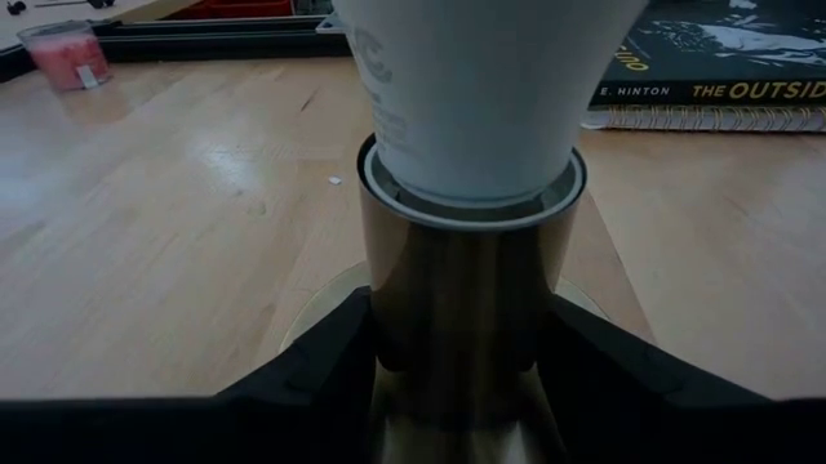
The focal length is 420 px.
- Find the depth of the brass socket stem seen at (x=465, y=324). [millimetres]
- The depth is 76 millimetres.
